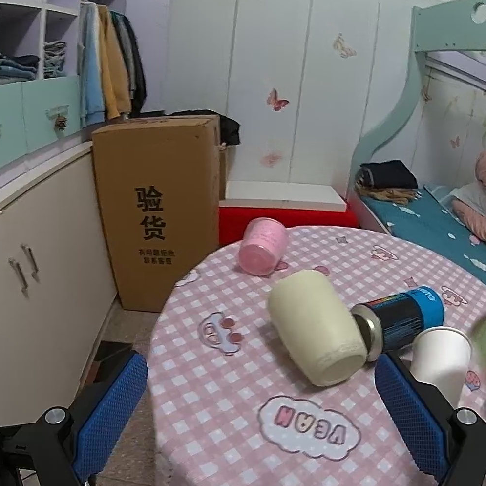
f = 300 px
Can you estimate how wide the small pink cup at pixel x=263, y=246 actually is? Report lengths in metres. 0.060
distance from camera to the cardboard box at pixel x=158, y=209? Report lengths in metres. 1.025
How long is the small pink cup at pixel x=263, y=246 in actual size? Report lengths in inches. 3.4
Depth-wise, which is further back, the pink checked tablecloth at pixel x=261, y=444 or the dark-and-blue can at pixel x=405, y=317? dark-and-blue can
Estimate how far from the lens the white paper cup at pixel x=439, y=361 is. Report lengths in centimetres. 23.4
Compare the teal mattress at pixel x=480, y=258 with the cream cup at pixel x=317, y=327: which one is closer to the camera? cream cup
